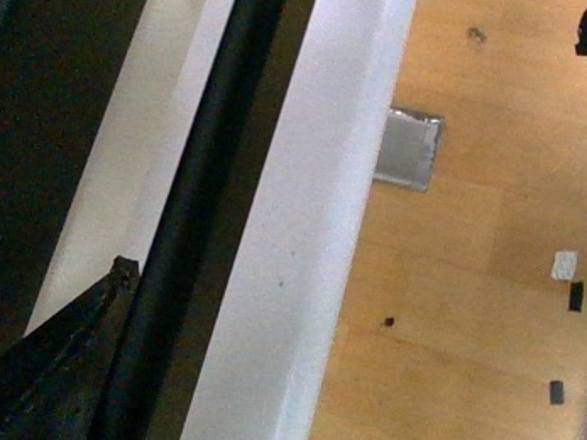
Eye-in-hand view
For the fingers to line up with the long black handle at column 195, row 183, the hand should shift 0.029 meters to the left.
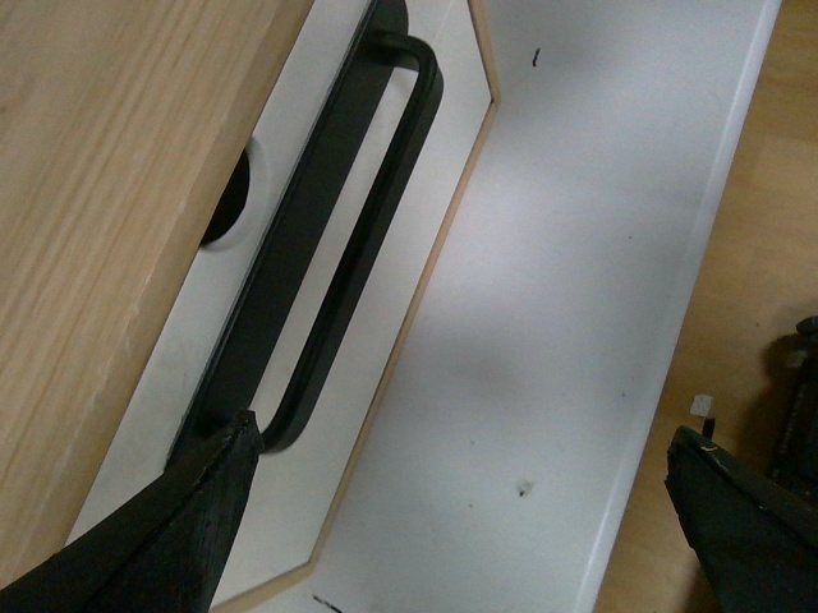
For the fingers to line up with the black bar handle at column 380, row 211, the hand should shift 0.019 meters to the left.
